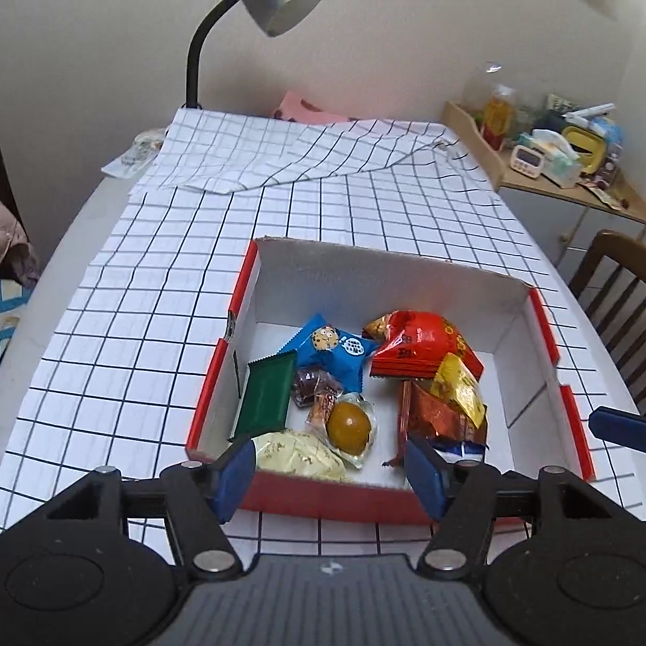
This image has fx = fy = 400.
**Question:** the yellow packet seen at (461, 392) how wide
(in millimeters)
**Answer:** about 33mm

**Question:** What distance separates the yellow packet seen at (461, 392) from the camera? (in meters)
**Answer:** about 0.320m

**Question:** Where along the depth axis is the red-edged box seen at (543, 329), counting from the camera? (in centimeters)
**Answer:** about 32.2cm

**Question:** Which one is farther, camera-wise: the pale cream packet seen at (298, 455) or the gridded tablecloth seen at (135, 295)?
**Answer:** the gridded tablecloth

